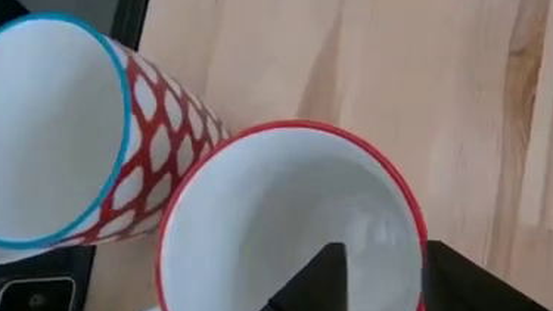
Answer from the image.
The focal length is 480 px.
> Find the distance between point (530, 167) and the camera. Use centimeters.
Depth: 21.0 centimeters.
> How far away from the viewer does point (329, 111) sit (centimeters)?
Close to 25.2 centimeters.
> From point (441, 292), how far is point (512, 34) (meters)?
~0.186 meters
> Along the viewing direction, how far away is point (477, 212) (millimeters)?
Roughly 216 millimeters.
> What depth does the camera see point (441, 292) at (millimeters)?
Depth: 83 millimeters.
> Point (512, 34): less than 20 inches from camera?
yes
